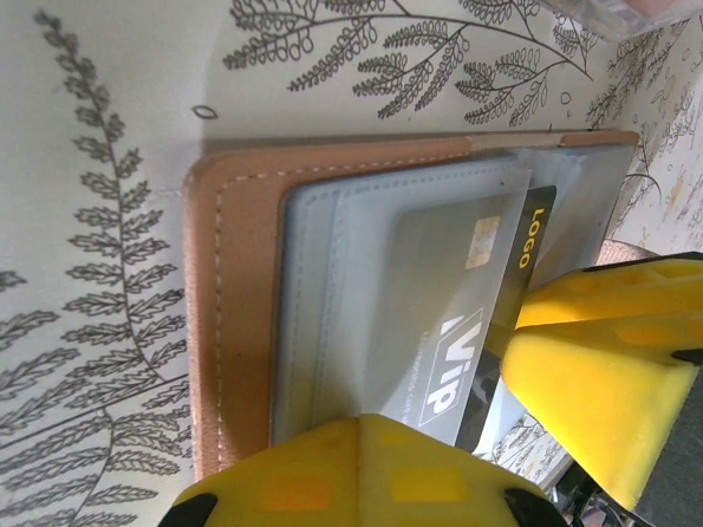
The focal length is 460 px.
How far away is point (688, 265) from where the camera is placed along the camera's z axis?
131 mm

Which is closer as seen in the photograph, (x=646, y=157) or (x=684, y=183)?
(x=646, y=157)

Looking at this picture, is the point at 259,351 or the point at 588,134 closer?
the point at 259,351

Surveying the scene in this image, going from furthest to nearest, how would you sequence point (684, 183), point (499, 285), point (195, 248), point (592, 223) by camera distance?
point (684, 183) → point (592, 223) → point (499, 285) → point (195, 248)

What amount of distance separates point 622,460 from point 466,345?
0.131 ft

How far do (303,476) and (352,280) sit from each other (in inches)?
1.25

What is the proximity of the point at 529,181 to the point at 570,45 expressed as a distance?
3.7cm

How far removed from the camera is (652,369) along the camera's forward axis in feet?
0.290

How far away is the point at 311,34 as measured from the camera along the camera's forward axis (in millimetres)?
64

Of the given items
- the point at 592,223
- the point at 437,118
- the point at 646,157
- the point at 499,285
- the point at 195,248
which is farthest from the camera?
the point at 646,157

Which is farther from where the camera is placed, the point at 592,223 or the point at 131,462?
the point at 592,223

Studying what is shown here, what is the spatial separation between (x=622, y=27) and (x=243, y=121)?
0.109 meters

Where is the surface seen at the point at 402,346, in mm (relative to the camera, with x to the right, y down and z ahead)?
(11, 17, 95)

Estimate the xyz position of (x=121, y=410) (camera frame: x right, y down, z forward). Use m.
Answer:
(-0.033, 0.021, 0.066)

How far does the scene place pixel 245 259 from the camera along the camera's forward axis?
6.6cm

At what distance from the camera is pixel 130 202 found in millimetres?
56

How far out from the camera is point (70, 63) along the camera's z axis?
0.047 meters

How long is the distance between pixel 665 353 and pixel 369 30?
0.273 ft

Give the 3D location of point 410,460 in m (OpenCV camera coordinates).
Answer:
(0.009, 0.031, 0.072)

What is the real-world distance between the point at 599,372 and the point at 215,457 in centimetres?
7.9

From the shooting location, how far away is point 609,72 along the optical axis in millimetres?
134

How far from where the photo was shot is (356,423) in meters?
0.086

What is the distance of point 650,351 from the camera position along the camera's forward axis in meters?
0.093
